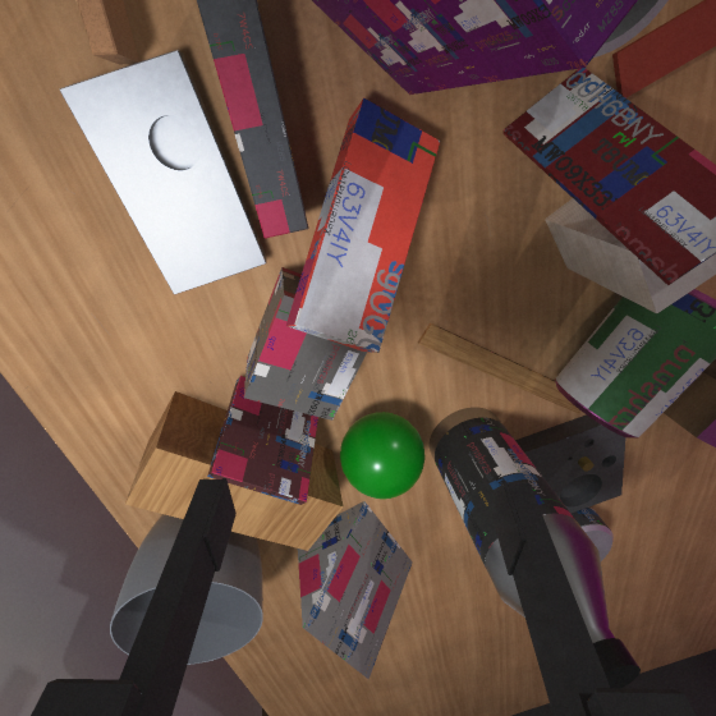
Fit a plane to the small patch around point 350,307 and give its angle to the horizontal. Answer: Approx. 28 deg
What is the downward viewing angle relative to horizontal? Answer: Approx. 59 deg
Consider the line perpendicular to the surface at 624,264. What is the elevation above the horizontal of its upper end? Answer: Approx. 0 deg
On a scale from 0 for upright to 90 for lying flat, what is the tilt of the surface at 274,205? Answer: Approx. 90 deg
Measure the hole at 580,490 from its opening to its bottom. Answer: Approx. 1.2 cm
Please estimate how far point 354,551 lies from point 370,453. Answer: Approx. 14.2 cm
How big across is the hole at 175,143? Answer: Approx. 2.6 cm
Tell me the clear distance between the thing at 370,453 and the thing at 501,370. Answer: Approx. 5.8 cm
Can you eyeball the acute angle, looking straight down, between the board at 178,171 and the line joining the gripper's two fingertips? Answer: Approx. 74 deg
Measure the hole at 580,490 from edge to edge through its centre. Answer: Approx. 4.6 cm
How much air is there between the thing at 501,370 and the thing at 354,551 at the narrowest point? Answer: Approx. 16.7 cm
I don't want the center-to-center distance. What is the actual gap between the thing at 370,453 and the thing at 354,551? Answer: Approx. 6.1 cm
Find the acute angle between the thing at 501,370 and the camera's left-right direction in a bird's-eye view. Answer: Approx. 29 deg
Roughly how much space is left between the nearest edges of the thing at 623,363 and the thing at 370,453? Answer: Approx. 11.8 cm
